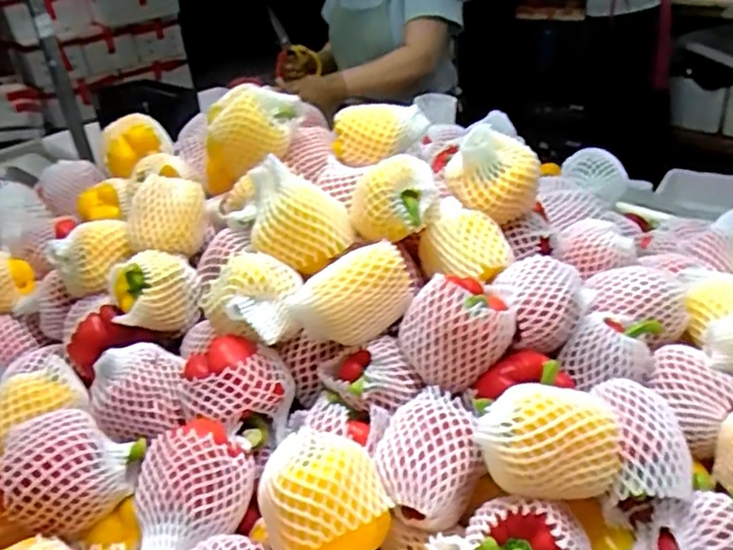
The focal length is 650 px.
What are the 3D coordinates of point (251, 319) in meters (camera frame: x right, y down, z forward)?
(-0.113, 0.043, 0.634)

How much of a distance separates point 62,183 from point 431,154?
0.587 m

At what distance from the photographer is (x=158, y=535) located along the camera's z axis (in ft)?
1.760

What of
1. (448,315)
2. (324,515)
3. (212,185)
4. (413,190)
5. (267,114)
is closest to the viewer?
(324,515)

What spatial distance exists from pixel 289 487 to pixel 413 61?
3.822 feet

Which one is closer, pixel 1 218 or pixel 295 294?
pixel 295 294

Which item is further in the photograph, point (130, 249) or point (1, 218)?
point (1, 218)

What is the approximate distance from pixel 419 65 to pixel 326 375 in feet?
3.318

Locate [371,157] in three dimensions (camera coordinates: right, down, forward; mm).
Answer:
(7, -147, 806)

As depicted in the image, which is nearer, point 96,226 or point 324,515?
point 324,515

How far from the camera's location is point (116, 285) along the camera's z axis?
2.453 feet

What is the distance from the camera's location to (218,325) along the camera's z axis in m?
0.670

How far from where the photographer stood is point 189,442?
573mm

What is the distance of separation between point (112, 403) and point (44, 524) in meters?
0.120

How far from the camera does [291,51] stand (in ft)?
5.348

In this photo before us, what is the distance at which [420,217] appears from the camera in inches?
26.51

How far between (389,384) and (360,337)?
0.055 metres

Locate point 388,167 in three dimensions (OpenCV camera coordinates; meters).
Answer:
(0.024, -0.113, 0.679)

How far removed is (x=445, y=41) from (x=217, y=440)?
3.892 ft

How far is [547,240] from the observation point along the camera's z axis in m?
0.749

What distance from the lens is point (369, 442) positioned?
599mm

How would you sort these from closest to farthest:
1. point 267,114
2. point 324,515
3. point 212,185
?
point 324,515, point 267,114, point 212,185

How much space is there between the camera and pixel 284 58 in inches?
62.78
